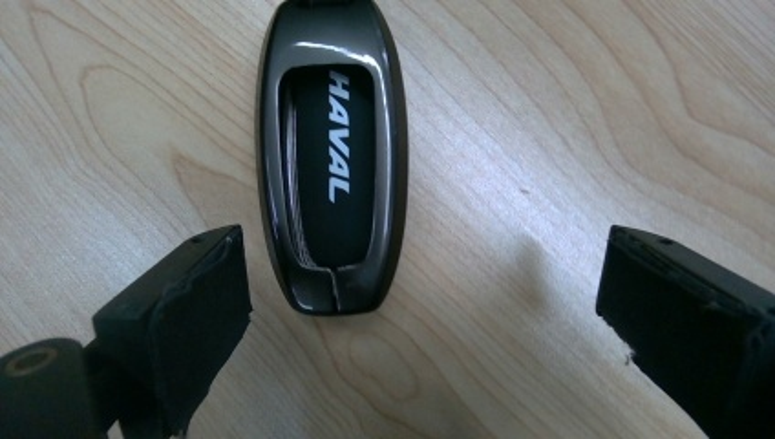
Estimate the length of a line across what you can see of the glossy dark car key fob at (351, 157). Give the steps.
True size ≈ 4.0 cm
Edges: (258, 157), (406, 157)
Size in the image = 406 − 258 = 148 px
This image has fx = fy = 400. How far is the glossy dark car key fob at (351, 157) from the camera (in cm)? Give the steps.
Depth = focal length × true size ÷ size in the image = 400 × 4.0 ÷ 148 = 10.8 cm
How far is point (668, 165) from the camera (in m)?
0.120
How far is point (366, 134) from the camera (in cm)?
11.1
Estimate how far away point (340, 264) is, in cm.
10.7
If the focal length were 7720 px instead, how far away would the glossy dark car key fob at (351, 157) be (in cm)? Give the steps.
Depth = focal length × true size ÷ size in the image = 7720 × 4.0 ÷ 148 = 208.6 cm
